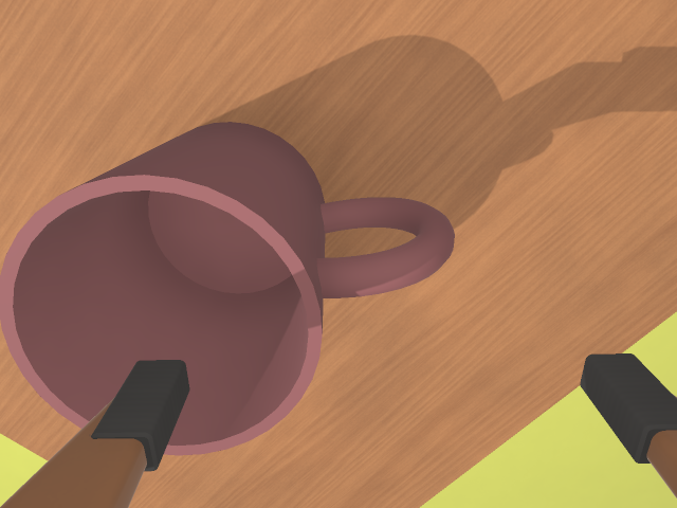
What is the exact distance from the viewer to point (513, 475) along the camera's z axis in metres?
1.154

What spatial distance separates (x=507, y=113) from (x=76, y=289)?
148 millimetres

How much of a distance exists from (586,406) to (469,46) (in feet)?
3.696

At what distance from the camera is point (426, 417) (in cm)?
22.0

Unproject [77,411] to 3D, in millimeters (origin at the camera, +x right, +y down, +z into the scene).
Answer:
(-60, 36, 112)

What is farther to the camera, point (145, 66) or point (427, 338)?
point (427, 338)

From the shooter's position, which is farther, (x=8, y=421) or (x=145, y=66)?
(x=8, y=421)

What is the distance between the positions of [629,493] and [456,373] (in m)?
1.283

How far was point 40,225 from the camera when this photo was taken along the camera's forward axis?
95 millimetres

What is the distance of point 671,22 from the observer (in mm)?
162

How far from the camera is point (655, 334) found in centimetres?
101.6

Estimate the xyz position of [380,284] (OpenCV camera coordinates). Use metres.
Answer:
(0.010, 0.007, 0.112)

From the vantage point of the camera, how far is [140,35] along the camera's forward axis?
0.161 m

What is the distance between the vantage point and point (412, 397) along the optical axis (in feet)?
0.709

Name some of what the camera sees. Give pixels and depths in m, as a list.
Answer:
- mug [198, 279]: 0.189 m

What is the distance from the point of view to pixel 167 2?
6.19 inches

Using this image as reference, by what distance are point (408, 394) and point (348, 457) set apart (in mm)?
44
